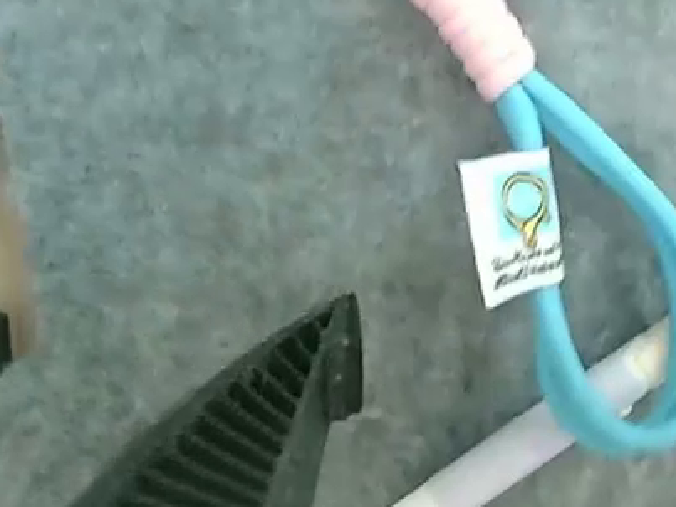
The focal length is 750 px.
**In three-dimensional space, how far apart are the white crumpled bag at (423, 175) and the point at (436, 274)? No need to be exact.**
No white crumpled bag in this image

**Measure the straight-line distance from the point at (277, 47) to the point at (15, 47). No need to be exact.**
About 5 cm

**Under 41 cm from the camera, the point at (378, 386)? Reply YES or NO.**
YES

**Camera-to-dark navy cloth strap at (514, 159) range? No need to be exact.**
Dark navy cloth strap not visible

